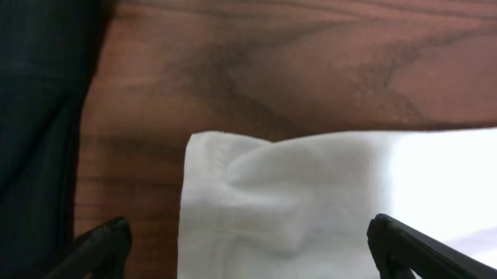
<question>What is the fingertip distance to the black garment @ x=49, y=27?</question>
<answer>Roughly 125 millimetres.</answer>
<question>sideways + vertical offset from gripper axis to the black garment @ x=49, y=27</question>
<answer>91 millimetres left / 68 millimetres up.</answer>
